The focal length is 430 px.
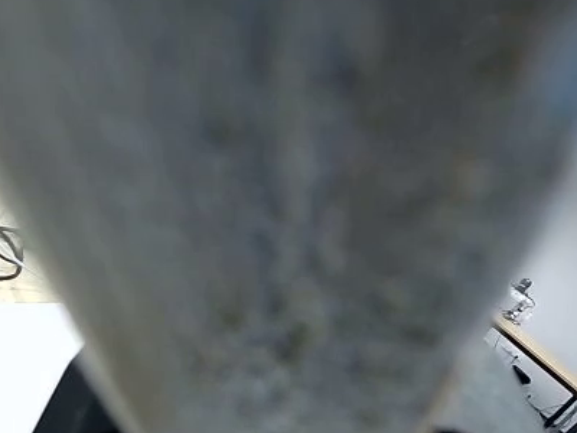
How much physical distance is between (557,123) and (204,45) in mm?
32

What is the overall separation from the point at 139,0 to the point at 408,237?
32 millimetres

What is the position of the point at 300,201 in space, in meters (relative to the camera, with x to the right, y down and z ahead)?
(0.001, -0.002, 0.042)

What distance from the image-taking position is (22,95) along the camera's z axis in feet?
0.13

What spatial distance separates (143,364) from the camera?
5.1 centimetres

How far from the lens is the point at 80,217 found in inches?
1.73

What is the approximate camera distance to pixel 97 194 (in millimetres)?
43

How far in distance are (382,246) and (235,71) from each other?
0.02 m

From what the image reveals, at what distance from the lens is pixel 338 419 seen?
0.177 feet

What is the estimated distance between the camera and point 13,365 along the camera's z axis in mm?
454

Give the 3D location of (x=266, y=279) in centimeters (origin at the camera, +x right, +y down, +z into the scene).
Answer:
(-0.2, 0.7, 4.6)

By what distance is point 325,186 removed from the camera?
0.137ft

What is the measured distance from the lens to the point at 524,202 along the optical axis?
43 millimetres

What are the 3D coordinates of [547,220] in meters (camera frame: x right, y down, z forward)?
(0.027, 0.000, 0.045)

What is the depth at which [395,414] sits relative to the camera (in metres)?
0.05

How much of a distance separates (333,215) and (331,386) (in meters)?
0.02

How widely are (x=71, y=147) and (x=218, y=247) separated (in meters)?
0.02
